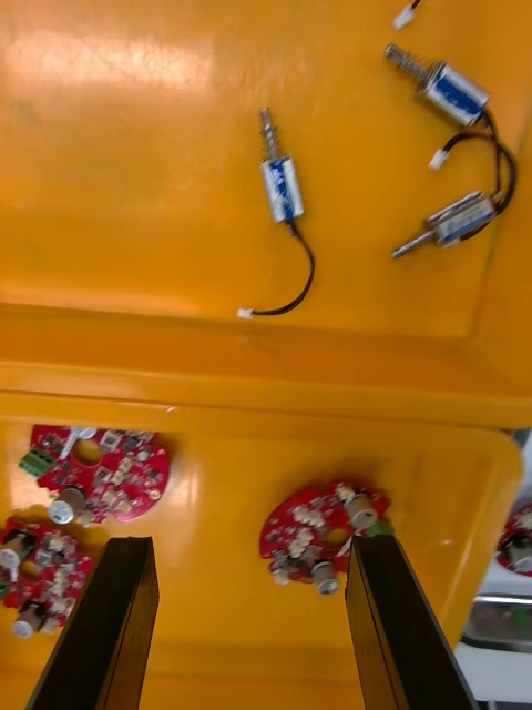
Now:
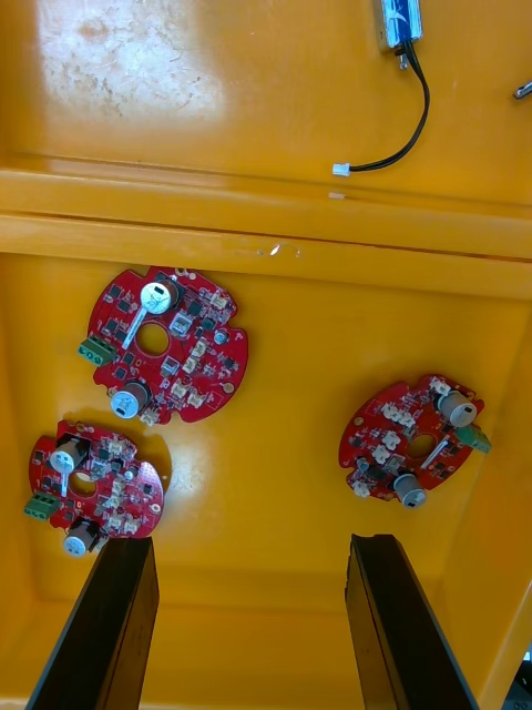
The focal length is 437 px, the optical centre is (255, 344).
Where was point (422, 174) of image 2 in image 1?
[319, 314]
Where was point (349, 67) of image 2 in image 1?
[247, 230]
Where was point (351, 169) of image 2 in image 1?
[254, 313]
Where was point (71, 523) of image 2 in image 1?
[22, 604]
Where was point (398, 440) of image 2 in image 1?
[311, 537]
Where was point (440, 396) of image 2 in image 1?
[345, 501]
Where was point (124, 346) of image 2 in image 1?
[62, 457]
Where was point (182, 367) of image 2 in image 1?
[113, 477]
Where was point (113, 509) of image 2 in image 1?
[58, 595]
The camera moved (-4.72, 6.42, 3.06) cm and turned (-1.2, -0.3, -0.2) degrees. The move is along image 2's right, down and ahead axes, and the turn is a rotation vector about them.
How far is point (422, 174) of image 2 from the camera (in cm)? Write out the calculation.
Same point in image 1: (319, 314)
Lens distortion: small
With the camera's turn undone = (319, 314) rotated by (1.2, 0.3, 0.2) degrees = (322, 305)
Parallax in y = 305 - 174 = 131 px
Pixels from centre = 305 - 344 = -39 px
Depth = (focal length × move down - pixels from centre × move ahead) / parallax = (437 × 6.42 - (-39) × 3.06) / 131 = (2805.54 - (-119.34)) / 131 = 2924.88 / 131 = 22.3 cm
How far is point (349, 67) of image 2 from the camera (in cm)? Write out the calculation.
Same point in image 1: (247, 230)
Lens distortion: small
With the camera's turn undone = (247, 230) rotated by (1.2, 0.3, 0.2) degrees = (250, 220)
Parallax in y = 220 - 67 = 153 px
Pixels from centre = 220 - 344 = -124 px
Depth = (focal length × move down - pixels from centre × move ahead) / parallax = (437 × 6.42 - (-124) × 3.06) / 153 = (2805.54 - (-379.44)) / 153 = 3184.98 / 153 = 20.8 cm
